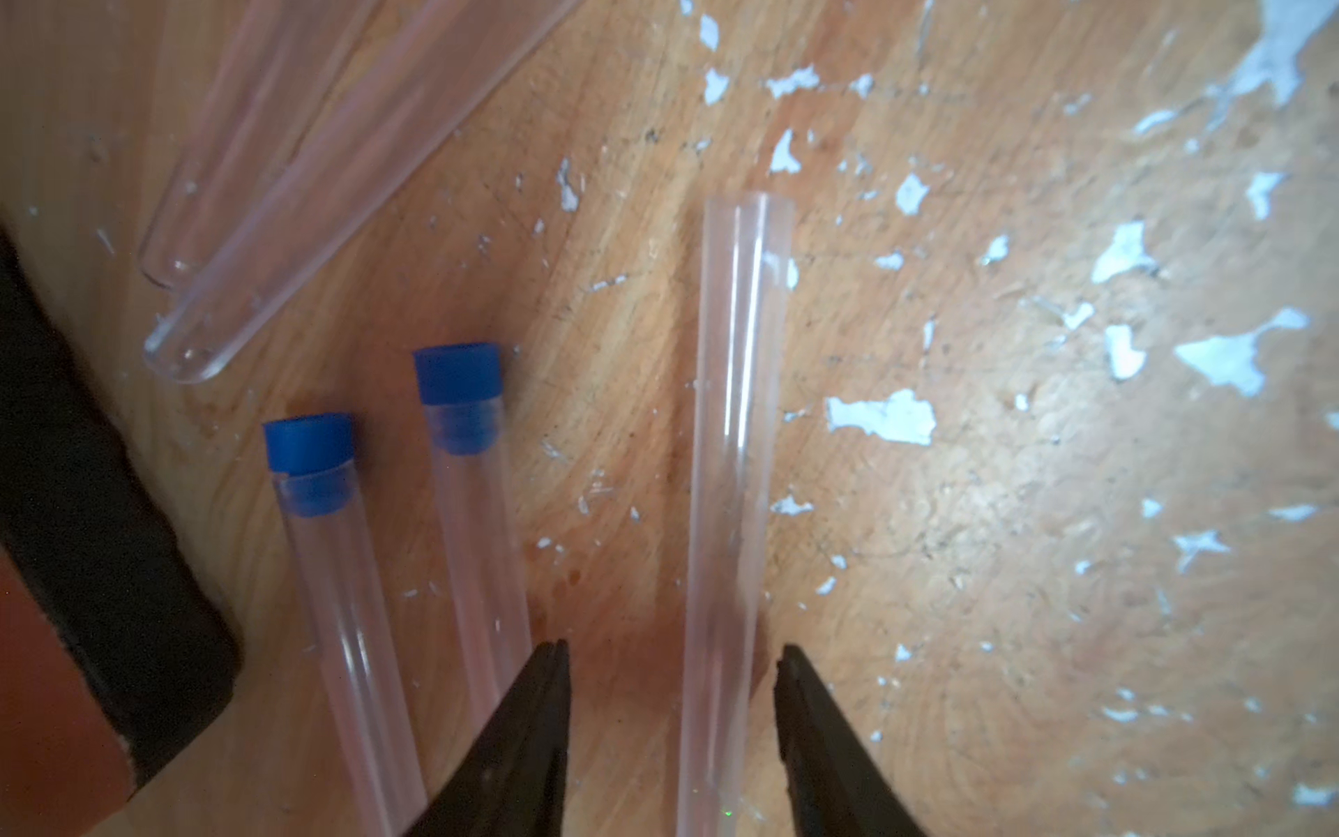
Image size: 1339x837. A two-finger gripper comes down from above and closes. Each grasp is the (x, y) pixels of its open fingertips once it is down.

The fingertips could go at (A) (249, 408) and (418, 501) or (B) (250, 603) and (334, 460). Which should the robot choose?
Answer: A

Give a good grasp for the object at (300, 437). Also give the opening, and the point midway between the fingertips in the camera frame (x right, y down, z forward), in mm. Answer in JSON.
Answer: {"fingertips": [[262, 419], [403, 500]], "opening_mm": 41, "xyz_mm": [-83, 12, 112]}

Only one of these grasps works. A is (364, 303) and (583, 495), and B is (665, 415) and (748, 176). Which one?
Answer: A

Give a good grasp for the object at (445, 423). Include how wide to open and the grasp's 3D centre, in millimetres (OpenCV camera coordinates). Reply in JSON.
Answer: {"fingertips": [[397, 384], [552, 436]], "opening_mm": 38, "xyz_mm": [-45, 1, 102]}

